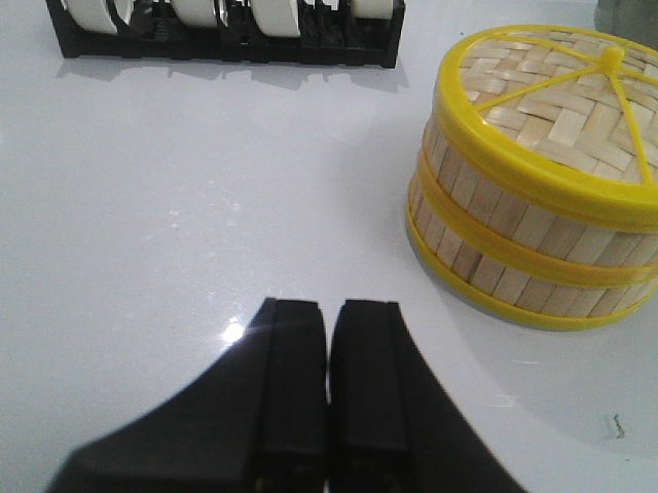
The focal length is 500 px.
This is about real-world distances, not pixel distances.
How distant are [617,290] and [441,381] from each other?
0.14 m

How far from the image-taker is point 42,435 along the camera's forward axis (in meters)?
0.30

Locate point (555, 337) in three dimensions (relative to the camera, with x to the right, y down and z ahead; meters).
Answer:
(0.171, 0.086, 0.384)

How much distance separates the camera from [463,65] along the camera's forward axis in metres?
0.38

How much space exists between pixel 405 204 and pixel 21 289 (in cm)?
32.1

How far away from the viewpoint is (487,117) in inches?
13.02

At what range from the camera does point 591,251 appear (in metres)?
0.32

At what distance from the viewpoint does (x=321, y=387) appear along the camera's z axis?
0.275 ft

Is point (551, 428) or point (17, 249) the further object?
point (17, 249)

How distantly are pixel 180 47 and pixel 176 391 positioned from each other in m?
0.43

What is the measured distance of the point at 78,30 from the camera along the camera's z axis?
1.942 feet

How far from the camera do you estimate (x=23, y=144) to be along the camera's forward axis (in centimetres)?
49.0

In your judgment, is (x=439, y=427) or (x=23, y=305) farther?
(x=23, y=305)

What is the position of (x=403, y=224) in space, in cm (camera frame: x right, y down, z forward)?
(6.7, 0.1, 45.5)

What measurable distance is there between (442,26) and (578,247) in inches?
20.12

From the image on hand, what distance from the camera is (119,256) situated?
40.3 centimetres

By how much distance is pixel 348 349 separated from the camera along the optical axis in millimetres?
93

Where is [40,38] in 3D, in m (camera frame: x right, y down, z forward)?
(-0.356, -0.228, 0.626)

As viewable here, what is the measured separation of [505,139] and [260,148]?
0.27 m

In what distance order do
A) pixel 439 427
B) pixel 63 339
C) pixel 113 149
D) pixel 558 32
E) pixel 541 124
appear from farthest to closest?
pixel 113 149 > pixel 558 32 > pixel 63 339 > pixel 541 124 > pixel 439 427

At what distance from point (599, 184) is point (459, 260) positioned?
12.2cm

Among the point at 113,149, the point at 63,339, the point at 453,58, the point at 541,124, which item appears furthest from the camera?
the point at 113,149

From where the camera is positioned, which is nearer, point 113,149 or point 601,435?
point 601,435
